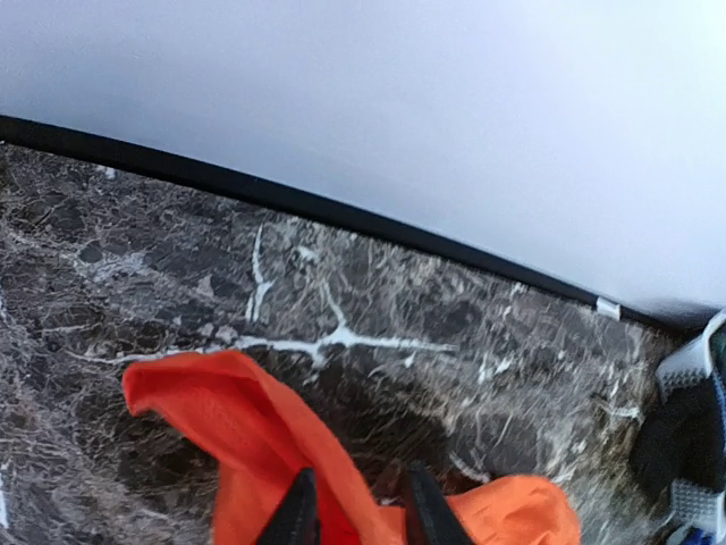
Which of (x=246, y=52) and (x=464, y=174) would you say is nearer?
(x=246, y=52)

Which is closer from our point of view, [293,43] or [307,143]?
[293,43]

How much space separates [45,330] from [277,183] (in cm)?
21.0

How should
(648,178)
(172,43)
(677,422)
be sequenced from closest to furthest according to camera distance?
(172,43) → (648,178) → (677,422)

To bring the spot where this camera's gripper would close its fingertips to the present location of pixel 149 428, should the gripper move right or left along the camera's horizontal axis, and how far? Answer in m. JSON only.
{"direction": "left", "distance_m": 0.130}

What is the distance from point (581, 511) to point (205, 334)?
428 mm

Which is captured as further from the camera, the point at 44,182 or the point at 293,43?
the point at 44,182

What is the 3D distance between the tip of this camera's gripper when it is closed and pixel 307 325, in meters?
0.186

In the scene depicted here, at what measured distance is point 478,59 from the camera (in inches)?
7.32

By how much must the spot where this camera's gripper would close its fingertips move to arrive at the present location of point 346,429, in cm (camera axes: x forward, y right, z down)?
(16.8, -0.7, 5.6)

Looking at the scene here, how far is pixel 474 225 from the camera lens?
0.347 meters

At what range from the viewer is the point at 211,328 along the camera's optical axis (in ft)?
0.805

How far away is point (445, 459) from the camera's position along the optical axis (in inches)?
11.19

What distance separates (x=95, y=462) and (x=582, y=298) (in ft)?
1.733

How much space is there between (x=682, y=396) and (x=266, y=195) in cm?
58.4

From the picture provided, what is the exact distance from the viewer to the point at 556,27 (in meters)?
0.155

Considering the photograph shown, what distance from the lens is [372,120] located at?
0.241 meters

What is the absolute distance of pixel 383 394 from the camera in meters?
0.281

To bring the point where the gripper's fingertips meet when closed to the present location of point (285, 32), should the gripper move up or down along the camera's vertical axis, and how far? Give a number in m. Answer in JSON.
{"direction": "up", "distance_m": 0.184}

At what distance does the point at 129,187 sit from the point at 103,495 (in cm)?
21.1

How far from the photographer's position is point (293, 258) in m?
0.285

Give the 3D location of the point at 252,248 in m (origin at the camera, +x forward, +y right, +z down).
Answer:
(0.274, -0.073, -0.019)

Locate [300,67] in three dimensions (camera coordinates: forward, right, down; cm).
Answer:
(20.4, -3.1, -12.0)

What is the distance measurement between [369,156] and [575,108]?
5.85 inches

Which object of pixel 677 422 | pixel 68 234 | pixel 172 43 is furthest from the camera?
pixel 677 422

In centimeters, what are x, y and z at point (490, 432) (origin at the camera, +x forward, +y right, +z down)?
(31.0, 12.1, 13.9)

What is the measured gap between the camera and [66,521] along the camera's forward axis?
0.162 metres
